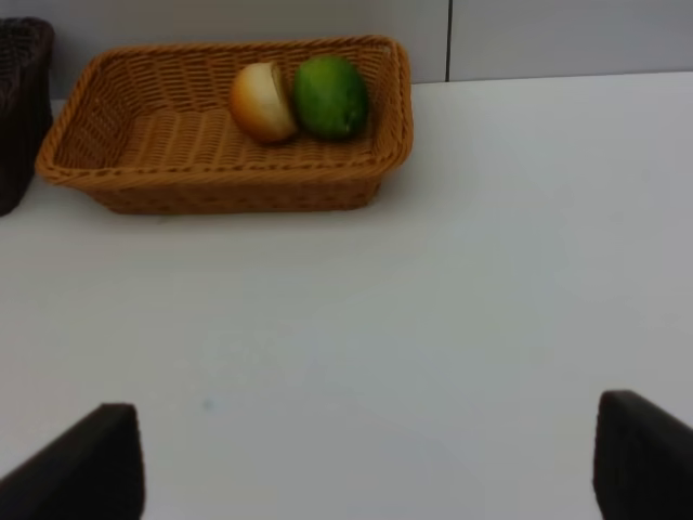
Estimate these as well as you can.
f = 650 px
How long do you think the tan basket at (142, 173) is? Reply in plain English. From one end to the other, the tan basket at (142, 173) is roughly 27.8 cm.
distance camera the tan basket at (142, 173)
Reply in plain English. The camera sees the tan basket at (142, 173) at a depth of 46.5 cm.
